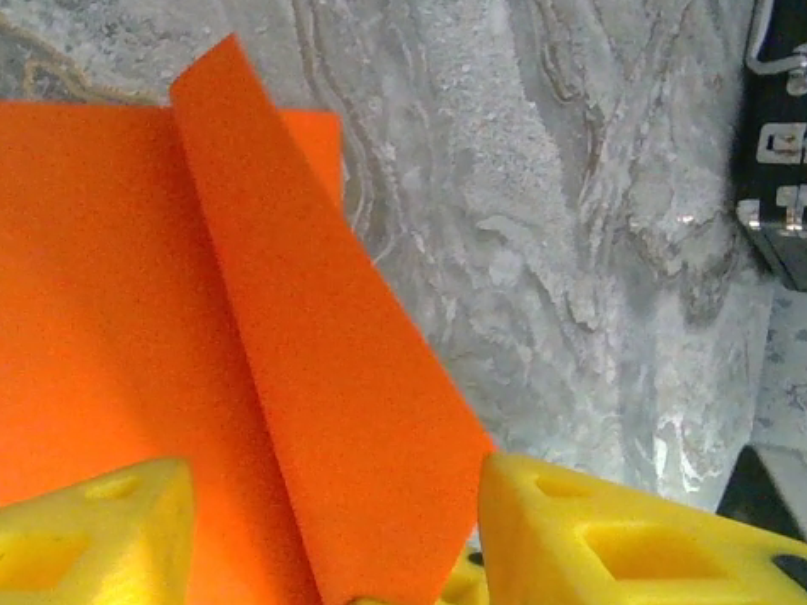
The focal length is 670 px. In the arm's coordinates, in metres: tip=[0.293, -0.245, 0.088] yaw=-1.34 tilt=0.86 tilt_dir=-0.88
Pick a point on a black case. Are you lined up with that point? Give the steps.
Black case: at (797, 147)
Where the gripper would land if lowered straight down: (94, 383)
Gap right in the image ≈ 0.441 m
Gap up in the image ≈ 0.059 m
Image right, in the arm's axes = (cos(yaw), sin(yaw)) = (cos(-1.34), sin(-1.34)) = (0.229, -0.973)
Image up, in the arm's axes = (-sin(yaw), cos(yaw)) = (0.973, 0.229)
Move = gap right * image right + gap up * image up = 0.441 * (0.229, -0.973) + 0.059 * (0.973, 0.229) = (0.158, -0.416) m
New position = tip + move = (0.293, -0.245) + (0.158, -0.416) = (0.451, -0.661) m
Distance to move = sqrt(0.158^2 + (-0.416)^2) = 0.445 m
Lined up (within 0.02 m)? 0.445 >= 0.02, so no
